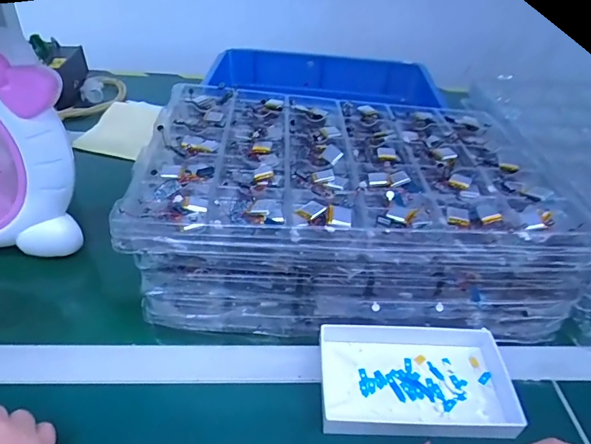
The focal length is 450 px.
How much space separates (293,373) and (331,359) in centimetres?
4.0

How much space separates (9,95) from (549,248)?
0.531 m

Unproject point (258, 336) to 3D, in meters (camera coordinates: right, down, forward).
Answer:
(-0.039, 0.121, 0.472)

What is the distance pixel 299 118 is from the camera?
58.7 centimetres

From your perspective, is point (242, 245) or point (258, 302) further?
point (258, 302)

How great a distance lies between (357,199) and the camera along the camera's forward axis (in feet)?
1.434

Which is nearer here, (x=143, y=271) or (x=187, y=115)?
(x=143, y=271)

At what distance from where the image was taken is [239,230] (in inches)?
15.44

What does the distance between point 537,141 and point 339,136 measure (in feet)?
0.965

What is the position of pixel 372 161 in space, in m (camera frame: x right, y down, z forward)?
(0.089, -0.070, 0.516)

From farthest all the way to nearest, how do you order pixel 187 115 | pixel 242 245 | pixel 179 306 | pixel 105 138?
pixel 105 138, pixel 187 115, pixel 179 306, pixel 242 245

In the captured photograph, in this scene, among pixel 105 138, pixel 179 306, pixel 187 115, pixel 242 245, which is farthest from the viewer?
pixel 105 138

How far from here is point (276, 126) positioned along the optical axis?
56.4 centimetres

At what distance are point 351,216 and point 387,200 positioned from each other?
51mm

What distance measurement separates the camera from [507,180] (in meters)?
0.488

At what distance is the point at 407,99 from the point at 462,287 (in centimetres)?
63.1

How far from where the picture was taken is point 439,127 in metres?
0.611

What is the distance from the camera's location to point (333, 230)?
396 mm

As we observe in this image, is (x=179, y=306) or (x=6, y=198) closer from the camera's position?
(x=179, y=306)

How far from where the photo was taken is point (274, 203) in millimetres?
426

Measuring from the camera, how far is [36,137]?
0.465m

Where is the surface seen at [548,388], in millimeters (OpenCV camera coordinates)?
(251, 165, 442)

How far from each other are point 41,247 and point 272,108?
330mm
